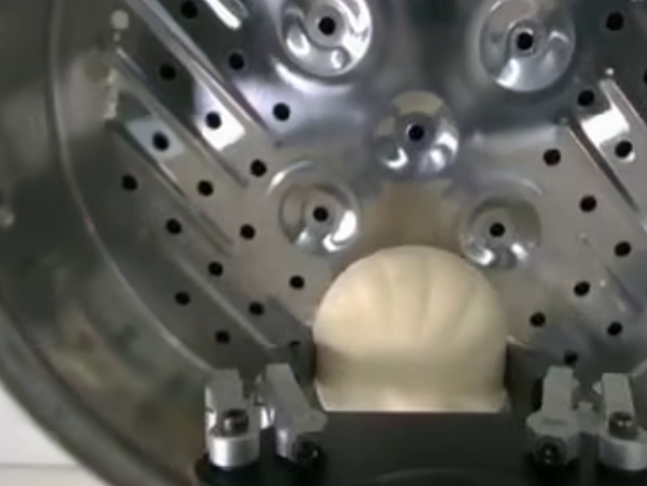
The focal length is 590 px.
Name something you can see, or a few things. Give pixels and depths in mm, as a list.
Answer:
- baozi [407,325]: 223 mm

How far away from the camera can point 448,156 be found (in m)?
0.215

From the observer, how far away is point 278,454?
0.490 ft

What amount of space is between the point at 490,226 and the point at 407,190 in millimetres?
35

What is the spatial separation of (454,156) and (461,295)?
5.4 cm

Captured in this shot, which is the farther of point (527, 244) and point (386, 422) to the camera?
point (527, 244)

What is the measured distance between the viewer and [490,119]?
0.207 metres

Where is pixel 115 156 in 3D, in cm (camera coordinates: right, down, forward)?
(-7.8, -3.3, 22.9)

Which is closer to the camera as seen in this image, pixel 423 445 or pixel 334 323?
pixel 423 445

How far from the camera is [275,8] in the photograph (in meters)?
0.204

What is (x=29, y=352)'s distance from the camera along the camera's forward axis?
0.654 feet

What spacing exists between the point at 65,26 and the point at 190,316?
11.7 cm

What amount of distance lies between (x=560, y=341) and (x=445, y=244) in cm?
7.1

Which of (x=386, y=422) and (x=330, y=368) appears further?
(x=330, y=368)

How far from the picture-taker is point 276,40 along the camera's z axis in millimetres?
207

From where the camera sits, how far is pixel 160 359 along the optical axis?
0.236m

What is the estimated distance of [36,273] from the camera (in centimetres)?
21.0

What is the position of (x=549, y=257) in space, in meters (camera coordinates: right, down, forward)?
(0.089, 0.006, 0.223)
